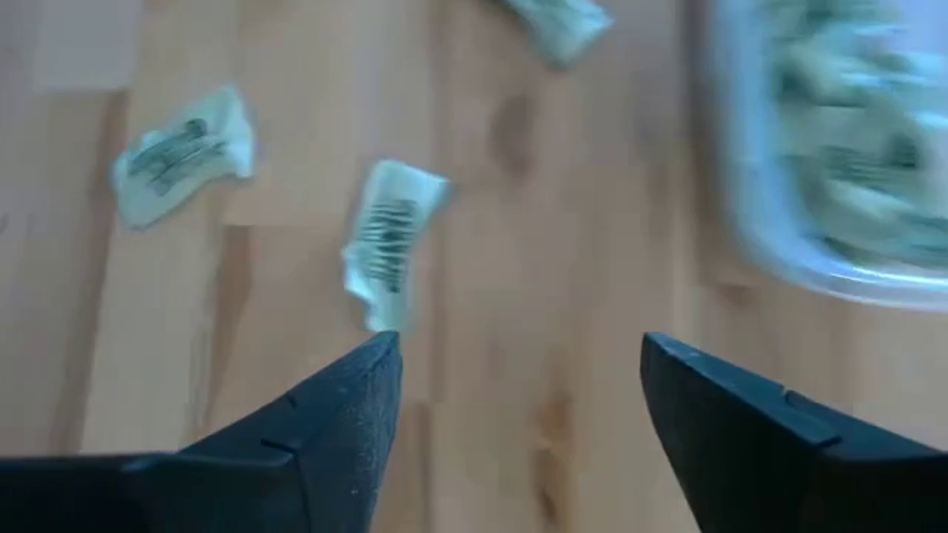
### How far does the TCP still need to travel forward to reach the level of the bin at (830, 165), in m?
Measured along the approach axis, the fingertips are short of the bin at (830, 165) by 0.066 m.

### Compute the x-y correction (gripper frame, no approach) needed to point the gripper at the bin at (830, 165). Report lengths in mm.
The alignment correction needed for the bin at (830, 165) in gripper coordinates is 106 mm right and 32 mm up.

